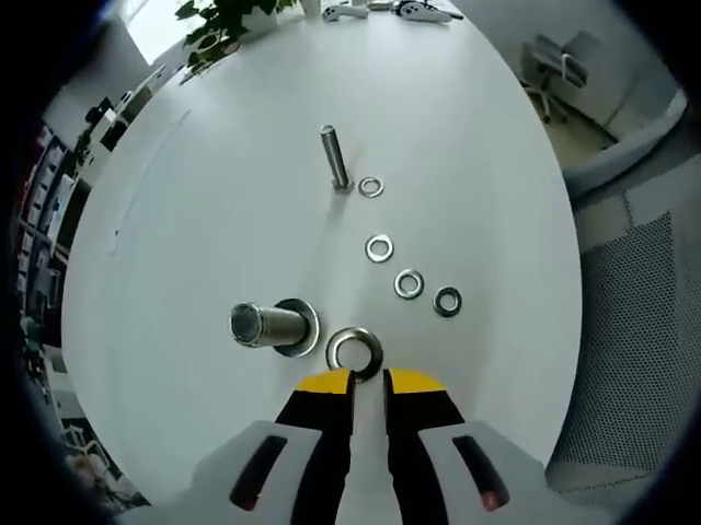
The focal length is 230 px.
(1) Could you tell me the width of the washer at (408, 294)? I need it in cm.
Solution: roughly 2 centimetres
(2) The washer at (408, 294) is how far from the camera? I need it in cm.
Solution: Approximately 15 centimetres.
